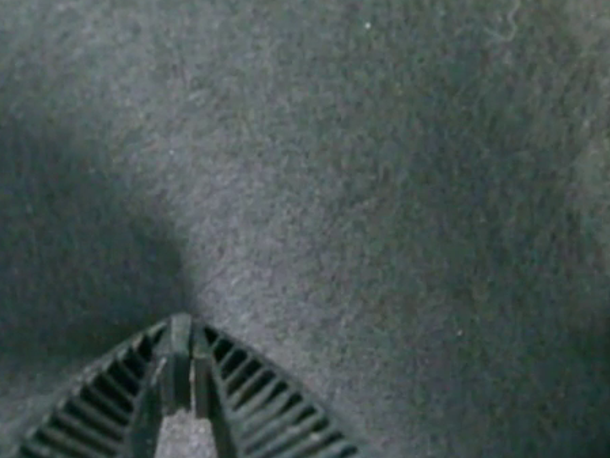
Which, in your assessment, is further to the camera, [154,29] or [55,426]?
[154,29]

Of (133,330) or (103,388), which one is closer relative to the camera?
(103,388)

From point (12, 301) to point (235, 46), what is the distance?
7.8 centimetres

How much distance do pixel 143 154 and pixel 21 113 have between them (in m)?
0.029

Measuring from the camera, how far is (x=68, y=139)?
140mm

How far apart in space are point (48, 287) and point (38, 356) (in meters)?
0.016

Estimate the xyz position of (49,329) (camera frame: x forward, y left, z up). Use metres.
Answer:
(0.133, 0.057, -0.023)

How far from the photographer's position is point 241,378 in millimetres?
108

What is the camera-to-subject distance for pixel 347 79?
156 millimetres

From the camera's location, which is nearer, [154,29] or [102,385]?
[102,385]

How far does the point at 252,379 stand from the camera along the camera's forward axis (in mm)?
106

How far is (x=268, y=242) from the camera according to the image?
0.152m

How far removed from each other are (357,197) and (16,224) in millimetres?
82

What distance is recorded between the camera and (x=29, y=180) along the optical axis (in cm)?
13.7

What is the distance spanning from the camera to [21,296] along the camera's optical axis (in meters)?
0.132

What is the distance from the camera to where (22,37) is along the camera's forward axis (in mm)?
136

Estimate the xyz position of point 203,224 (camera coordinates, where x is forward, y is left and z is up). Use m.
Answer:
(0.148, 0.025, 0.001)

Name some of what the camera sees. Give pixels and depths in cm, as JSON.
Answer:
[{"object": "bench", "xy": [363, 139], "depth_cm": 15.7}]
